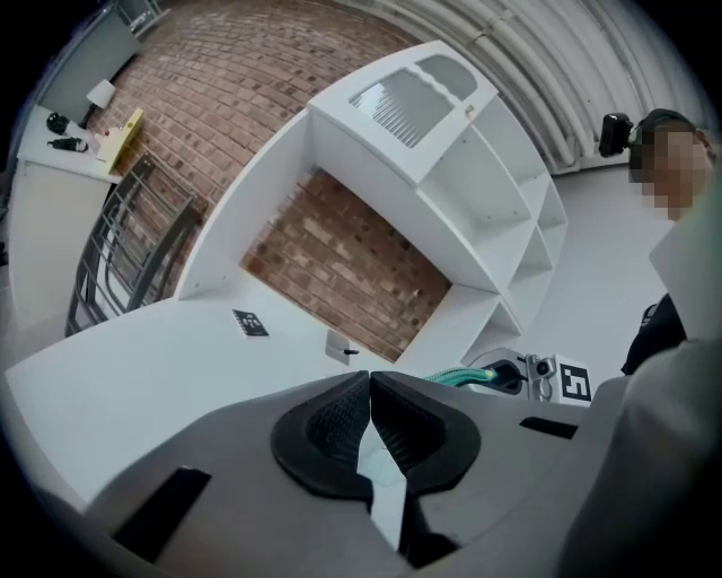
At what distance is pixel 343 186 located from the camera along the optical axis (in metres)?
0.578

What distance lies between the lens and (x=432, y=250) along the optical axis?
535 mm

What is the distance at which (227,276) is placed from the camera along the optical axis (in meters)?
0.448

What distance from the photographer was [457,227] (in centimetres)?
63.8

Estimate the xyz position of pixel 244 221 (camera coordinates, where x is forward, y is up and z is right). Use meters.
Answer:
(0.363, 0.165, -0.309)

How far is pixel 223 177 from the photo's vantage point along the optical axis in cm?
46.9

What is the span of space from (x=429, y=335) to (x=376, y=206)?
19.59 inches

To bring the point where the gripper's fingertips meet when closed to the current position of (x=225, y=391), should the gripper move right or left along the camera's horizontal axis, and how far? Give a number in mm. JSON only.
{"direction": "left", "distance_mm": 239}

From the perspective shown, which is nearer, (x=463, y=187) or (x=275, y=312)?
(x=275, y=312)

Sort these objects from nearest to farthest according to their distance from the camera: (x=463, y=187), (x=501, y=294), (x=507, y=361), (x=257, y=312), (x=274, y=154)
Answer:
(x=507, y=361) → (x=274, y=154) → (x=501, y=294) → (x=257, y=312) → (x=463, y=187)

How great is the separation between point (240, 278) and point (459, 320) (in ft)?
2.417

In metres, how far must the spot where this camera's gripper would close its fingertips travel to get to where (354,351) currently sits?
0.433

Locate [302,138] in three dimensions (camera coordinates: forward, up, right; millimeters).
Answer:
(317, 355, -151)

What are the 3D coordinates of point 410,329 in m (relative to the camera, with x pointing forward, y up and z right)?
(0.758, -0.194, 0.202)

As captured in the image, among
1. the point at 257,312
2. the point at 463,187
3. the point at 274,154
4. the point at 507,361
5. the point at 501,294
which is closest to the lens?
the point at 507,361

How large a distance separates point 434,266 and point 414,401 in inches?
28.79

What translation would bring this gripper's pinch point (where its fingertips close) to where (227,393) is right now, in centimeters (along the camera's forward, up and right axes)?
(9.6, -12.1, -23.5)

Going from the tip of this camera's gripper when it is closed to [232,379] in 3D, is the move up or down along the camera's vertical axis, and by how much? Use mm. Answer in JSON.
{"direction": "down", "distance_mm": 112}

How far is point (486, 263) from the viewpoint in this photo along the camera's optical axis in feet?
1.767

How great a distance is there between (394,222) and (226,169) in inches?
26.57

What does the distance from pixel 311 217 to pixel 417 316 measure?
60.9 cm

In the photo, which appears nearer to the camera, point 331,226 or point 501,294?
point 501,294

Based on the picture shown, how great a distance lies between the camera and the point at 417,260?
703 millimetres

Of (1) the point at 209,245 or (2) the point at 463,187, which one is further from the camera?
(2) the point at 463,187

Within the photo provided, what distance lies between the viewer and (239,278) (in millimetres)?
480

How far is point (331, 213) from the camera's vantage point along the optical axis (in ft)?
1.933

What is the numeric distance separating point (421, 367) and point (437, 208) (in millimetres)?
496
